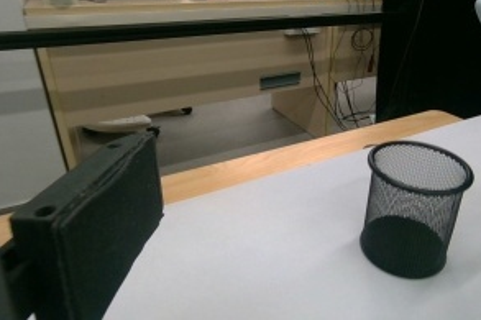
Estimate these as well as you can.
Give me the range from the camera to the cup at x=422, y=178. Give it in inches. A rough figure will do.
14 in.

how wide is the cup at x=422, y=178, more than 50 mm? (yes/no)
Yes.

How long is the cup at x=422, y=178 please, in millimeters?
126 mm.

